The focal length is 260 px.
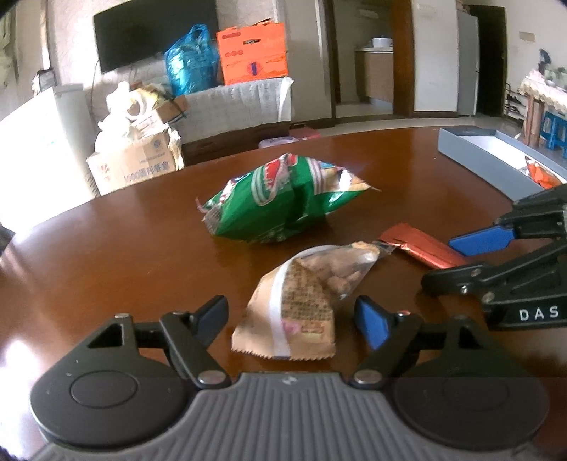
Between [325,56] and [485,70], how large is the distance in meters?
3.369

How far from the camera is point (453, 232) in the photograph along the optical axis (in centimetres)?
21.2

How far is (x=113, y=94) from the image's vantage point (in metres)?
0.992

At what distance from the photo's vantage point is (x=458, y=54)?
83.43 inches

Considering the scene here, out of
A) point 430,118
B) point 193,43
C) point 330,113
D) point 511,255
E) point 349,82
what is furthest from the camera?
point 349,82

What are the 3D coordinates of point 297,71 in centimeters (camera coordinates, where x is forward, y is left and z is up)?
(182.0, -6.1, 131.0)

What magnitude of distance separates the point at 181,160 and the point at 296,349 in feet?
4.096

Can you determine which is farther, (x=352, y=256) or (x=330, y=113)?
(x=330, y=113)

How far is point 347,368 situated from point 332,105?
2314mm

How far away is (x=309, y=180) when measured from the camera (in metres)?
0.187

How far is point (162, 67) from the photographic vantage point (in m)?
1.493

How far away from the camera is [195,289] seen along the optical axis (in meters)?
0.191

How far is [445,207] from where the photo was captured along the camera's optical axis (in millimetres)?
245

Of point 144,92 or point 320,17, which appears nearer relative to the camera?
point 144,92

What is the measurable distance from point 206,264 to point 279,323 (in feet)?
0.379

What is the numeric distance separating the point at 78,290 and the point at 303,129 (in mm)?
1997

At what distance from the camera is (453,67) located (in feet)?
7.211

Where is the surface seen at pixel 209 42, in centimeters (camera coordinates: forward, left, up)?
(126.8, 50.1, 120.3)

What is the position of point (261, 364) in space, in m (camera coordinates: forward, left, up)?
(0.130, 0.015, -0.069)

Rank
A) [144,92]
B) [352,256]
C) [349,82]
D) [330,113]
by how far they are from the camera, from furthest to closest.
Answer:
1. [349,82]
2. [330,113]
3. [144,92]
4. [352,256]

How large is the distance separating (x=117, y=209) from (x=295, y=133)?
168.2cm

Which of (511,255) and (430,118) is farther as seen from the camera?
(430,118)

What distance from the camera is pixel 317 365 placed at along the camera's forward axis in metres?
0.127
